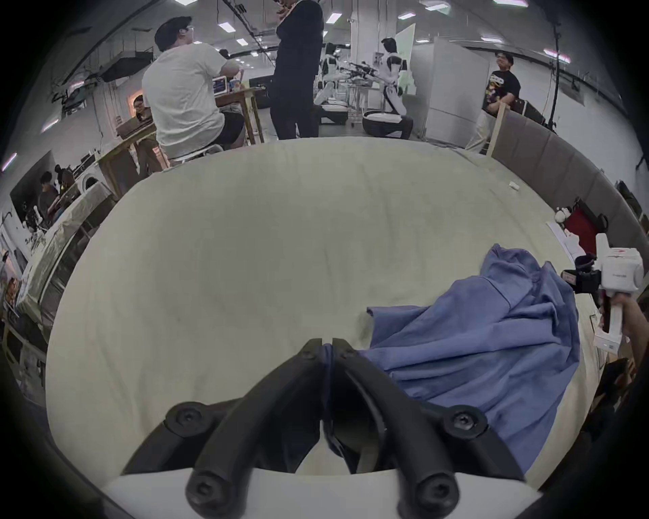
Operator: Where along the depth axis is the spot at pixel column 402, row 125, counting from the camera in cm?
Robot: 208.1
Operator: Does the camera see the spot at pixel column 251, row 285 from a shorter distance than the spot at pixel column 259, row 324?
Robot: no
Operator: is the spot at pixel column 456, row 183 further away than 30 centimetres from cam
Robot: yes
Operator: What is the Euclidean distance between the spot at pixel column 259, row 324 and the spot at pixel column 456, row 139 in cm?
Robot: 360.5
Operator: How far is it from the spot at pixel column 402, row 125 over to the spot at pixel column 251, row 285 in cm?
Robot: 287.2
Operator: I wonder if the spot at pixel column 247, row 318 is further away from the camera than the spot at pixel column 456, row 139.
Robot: no
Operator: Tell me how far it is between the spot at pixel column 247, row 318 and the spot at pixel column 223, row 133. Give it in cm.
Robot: 129.2
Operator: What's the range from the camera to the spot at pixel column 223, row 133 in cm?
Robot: 96.2
